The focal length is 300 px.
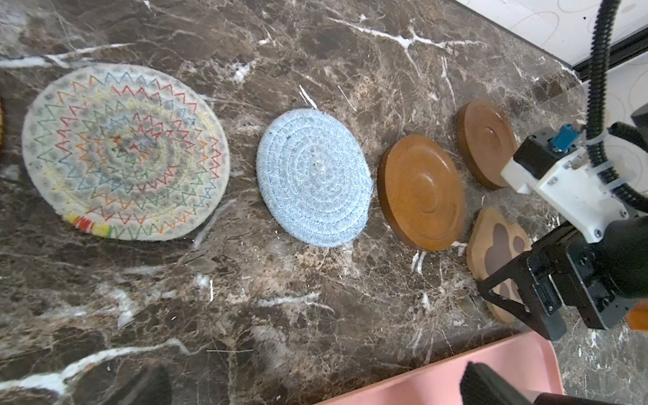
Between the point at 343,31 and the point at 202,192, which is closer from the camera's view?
the point at 202,192

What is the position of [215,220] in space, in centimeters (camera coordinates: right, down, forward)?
(-7.3, 1.2, 19.7)

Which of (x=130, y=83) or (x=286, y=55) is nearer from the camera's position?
(x=130, y=83)

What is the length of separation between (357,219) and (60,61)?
21.9 cm

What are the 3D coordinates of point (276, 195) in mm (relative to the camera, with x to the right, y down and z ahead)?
(-35, -4, 216)

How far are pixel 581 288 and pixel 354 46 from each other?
27.6 cm

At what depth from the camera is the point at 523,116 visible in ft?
1.491

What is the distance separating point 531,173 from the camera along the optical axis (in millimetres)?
265

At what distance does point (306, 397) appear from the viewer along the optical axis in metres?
0.200

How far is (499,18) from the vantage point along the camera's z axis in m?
0.520

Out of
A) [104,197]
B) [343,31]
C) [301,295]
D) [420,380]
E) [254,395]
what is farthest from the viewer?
[343,31]

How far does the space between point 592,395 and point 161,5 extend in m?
0.609

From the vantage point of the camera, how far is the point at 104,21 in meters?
0.192

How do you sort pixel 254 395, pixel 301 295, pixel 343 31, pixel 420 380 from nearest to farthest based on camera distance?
pixel 254 395
pixel 301 295
pixel 420 380
pixel 343 31

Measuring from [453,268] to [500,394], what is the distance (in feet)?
0.797

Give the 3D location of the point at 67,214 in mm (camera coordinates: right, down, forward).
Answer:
(-136, 6, 153)

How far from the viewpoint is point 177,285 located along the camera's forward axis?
0.177 meters

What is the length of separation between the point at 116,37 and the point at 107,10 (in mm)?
18

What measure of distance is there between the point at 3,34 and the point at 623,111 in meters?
0.904

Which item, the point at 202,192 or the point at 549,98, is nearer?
the point at 202,192

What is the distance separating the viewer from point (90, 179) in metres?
0.162

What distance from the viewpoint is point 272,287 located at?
0.206 m

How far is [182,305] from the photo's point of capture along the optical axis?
176 millimetres
